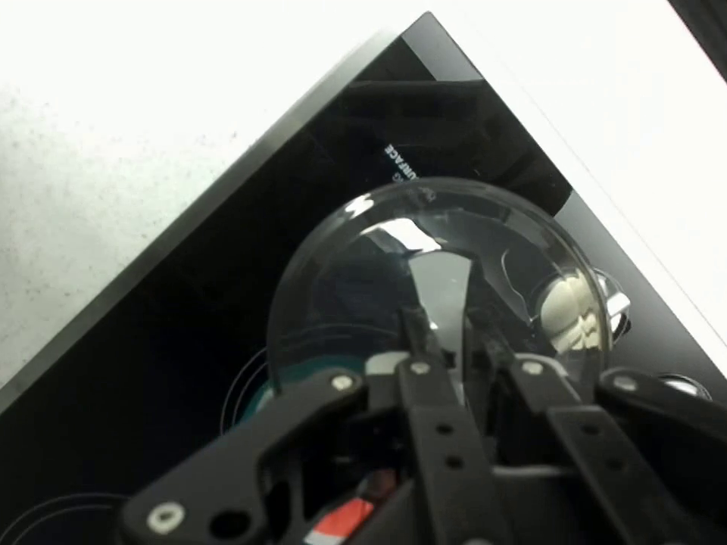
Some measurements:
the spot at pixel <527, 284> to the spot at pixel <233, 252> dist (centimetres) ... 16.0
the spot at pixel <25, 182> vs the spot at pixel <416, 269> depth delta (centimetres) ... 11.2
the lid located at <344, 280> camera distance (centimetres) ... 17.1
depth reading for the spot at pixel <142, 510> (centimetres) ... 8.3
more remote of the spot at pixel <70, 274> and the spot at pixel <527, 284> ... spot at pixel <70, 274>
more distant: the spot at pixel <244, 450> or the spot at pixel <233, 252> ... spot at pixel <233, 252>
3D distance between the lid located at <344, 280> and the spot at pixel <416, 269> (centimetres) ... 2.2
